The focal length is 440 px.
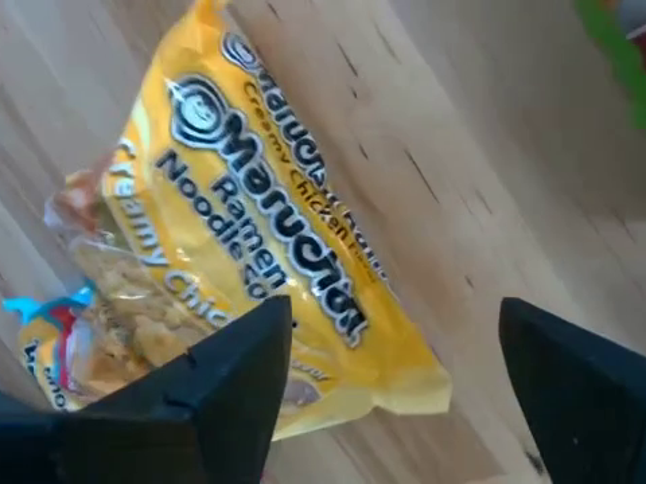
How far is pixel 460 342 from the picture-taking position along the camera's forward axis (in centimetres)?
15.8

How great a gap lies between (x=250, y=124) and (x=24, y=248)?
0.641 feet

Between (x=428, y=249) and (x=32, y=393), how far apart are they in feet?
0.96

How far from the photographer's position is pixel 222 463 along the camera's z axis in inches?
2.76

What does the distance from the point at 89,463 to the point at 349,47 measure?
133 mm

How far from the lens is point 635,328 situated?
0.13m

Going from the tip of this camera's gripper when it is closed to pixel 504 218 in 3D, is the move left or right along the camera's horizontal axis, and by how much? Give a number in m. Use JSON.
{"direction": "right", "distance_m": 0.040}

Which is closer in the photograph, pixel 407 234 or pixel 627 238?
pixel 627 238

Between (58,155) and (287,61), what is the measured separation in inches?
5.19

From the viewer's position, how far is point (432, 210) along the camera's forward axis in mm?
146

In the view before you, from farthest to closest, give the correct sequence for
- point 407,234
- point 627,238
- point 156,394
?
point 407,234
point 627,238
point 156,394

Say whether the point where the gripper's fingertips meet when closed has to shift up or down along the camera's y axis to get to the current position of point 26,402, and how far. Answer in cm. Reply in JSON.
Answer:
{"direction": "down", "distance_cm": 9.1}

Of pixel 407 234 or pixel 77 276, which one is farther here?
pixel 77 276

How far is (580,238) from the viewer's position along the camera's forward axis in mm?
129

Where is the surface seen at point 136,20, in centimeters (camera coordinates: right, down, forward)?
(-7.1, -8.5, 17.1)

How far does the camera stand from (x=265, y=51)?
153 millimetres

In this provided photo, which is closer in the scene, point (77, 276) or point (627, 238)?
point (627, 238)

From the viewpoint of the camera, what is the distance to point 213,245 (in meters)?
0.13

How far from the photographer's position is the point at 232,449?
0.07 meters

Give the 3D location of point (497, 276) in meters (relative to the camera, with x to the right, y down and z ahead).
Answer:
(0.059, 0.012, 0.144)

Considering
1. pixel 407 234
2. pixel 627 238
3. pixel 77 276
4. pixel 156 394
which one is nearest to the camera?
pixel 156 394

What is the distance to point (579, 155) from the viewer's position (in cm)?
12.2

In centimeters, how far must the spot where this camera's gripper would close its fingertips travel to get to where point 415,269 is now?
5.1

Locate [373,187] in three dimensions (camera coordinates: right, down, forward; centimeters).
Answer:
(1.8, -1.9, 15.3)

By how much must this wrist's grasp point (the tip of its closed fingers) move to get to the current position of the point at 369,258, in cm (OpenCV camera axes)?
(-0.4, -1.4, 2.6)

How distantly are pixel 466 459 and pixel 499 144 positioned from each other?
0.13 m
